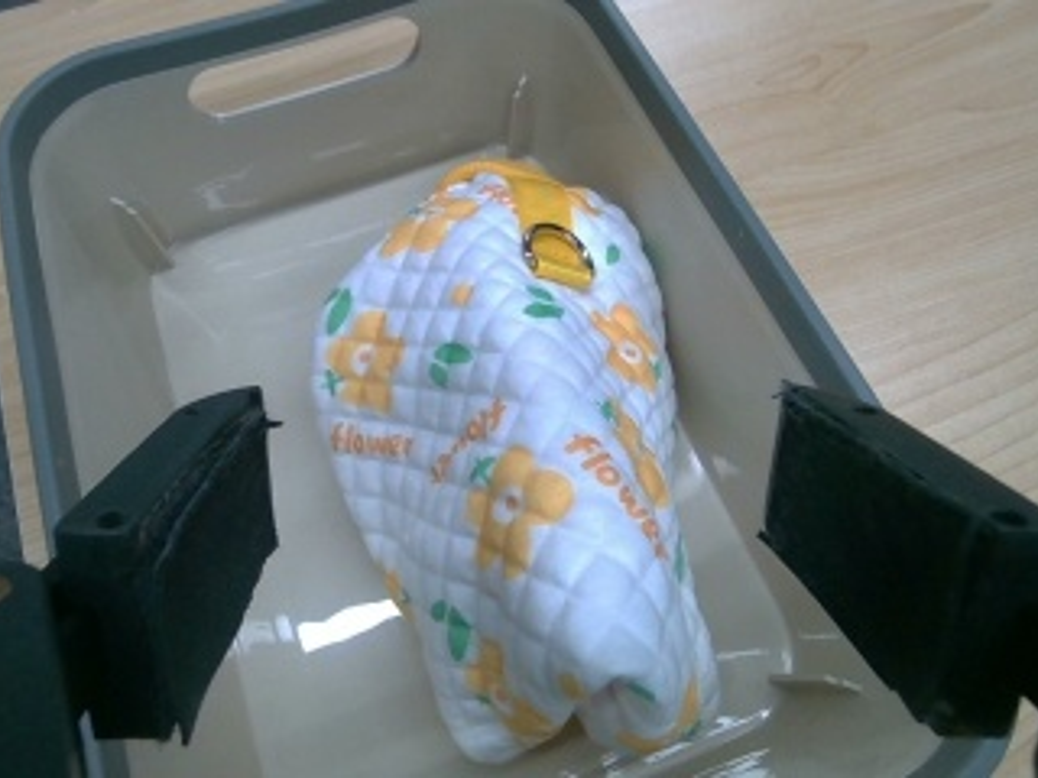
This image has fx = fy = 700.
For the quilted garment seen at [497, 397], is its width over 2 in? Yep
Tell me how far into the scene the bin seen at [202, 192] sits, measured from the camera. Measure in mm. Roughly 273 mm from the viewpoint.
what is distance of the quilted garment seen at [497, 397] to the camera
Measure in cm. It's about 16.9 cm away.
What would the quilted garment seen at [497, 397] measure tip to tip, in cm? Probably 15.9 cm.
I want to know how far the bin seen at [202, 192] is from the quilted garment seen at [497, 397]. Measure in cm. It's about 16.9 cm.
